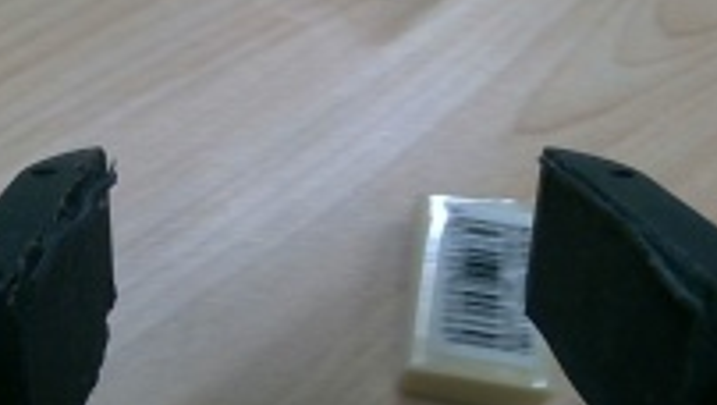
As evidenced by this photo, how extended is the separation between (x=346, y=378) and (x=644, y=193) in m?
0.062

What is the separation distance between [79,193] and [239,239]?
5.8 cm

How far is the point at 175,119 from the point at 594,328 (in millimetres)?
94

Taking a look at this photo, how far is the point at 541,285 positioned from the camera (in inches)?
3.99

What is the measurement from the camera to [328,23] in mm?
170

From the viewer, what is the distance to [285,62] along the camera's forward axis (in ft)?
0.536

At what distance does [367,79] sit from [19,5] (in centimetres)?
8.0

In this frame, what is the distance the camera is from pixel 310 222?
5.72 inches

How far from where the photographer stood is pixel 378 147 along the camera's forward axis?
155 mm

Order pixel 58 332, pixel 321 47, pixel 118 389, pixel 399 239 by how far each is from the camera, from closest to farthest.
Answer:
pixel 58 332
pixel 118 389
pixel 399 239
pixel 321 47

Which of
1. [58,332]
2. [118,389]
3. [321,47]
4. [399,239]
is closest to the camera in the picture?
[58,332]

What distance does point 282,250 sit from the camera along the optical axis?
0.464 ft

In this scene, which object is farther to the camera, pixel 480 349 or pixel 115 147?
pixel 115 147

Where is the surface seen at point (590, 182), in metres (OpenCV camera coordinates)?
(0.026, -0.002, 0.091)

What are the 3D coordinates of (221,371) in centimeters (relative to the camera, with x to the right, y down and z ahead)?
(-2.3, 2.8, 12.9)

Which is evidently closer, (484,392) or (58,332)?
(58,332)

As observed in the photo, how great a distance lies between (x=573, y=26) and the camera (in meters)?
0.177

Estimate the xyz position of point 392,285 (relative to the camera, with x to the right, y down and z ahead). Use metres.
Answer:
(0.005, 0.015, 0.141)

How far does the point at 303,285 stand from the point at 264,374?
1.8 cm

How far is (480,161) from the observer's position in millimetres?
156

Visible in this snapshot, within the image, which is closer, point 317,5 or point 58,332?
point 58,332

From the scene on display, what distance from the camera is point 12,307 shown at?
0.212 ft
